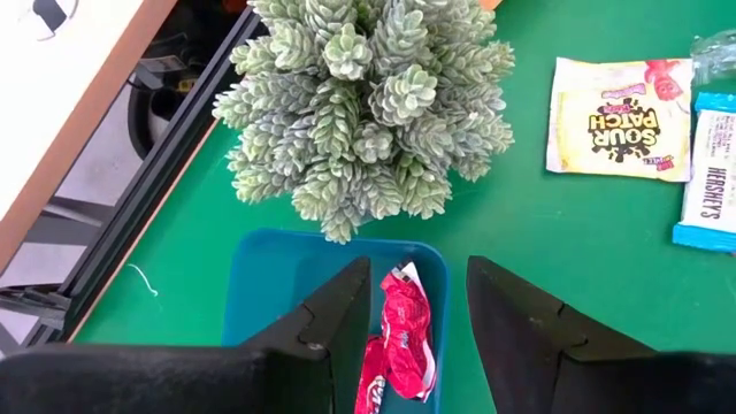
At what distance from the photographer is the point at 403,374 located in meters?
0.23

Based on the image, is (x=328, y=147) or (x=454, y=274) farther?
(x=454, y=274)

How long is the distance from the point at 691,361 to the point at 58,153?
0.45 metres

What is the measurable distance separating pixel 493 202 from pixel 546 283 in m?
0.06

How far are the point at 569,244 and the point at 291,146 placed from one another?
18.6 centimetres

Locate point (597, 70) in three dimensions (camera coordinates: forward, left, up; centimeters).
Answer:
(24.5, -15.0, 9.3)

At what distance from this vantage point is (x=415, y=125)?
0.501ft

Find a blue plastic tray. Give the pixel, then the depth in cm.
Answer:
(267, 286), 24.8 cm

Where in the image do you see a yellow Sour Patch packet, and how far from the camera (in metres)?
(618, 115), 0.234 metres

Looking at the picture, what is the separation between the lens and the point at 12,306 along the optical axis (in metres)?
0.30

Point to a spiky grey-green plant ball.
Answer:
(368, 104)

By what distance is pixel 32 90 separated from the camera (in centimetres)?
35.1

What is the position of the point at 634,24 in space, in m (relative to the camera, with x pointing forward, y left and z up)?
(0.247, -0.177, 0.125)

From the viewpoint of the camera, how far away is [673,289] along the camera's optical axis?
22.0cm

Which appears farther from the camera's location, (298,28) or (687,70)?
(687,70)

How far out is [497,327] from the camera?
0.268ft

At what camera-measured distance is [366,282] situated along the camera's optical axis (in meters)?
0.09

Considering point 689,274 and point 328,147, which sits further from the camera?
point 689,274

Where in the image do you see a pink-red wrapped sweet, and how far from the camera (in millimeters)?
(396, 338), 232 millimeters

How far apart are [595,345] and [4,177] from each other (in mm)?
476

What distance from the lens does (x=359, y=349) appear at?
85 millimetres
